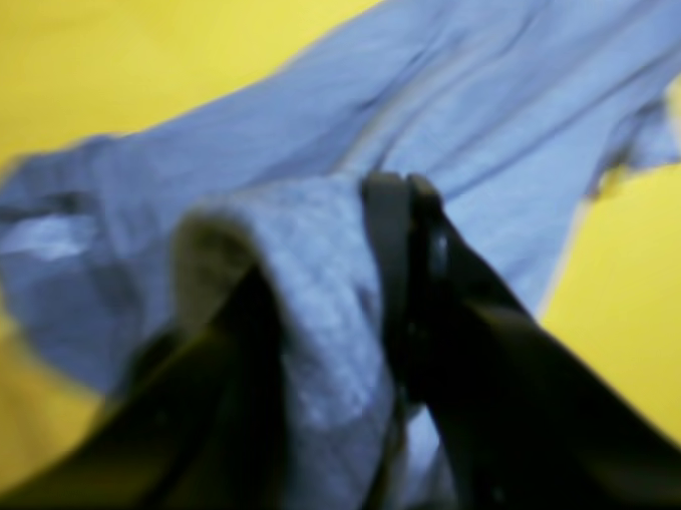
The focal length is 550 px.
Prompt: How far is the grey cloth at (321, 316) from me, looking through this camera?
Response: 94mm from the camera.

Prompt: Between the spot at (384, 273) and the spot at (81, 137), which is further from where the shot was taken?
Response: Probably the spot at (81, 137).

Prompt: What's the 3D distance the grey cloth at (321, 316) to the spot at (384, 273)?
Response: Around 15mm, point to point.

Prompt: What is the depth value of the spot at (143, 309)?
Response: It's roughly 281mm from the lens.

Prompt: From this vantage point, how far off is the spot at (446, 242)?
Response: The depth is 98mm.

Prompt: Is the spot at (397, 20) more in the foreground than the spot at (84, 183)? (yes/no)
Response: no

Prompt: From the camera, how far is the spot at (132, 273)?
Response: The camera is 284mm from the spot at (132, 273).

